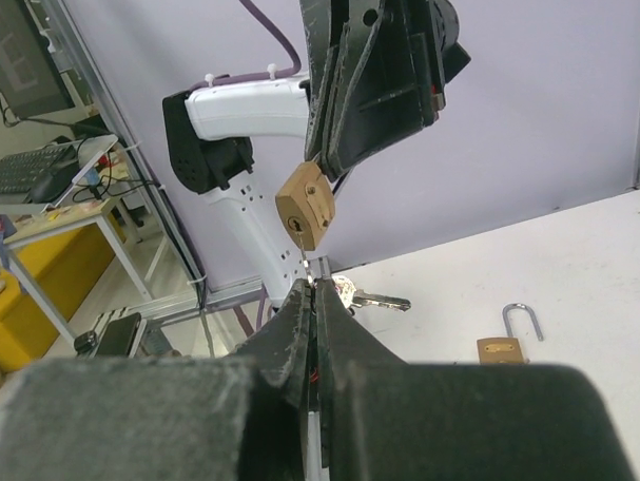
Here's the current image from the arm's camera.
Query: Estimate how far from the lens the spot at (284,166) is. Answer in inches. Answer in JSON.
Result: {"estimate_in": 33.0}
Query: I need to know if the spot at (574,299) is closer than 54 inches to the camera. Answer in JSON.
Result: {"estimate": true}
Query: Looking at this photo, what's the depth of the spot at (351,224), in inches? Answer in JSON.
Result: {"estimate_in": 36.2}
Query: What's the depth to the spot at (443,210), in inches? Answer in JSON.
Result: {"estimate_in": 36.3}
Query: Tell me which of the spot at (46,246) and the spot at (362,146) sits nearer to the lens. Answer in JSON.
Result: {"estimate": "spot at (362,146)"}
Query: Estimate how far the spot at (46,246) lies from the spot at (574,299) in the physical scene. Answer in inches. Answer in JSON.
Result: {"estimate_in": 117.7}
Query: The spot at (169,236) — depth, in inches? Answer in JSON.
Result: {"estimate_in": 33.7}
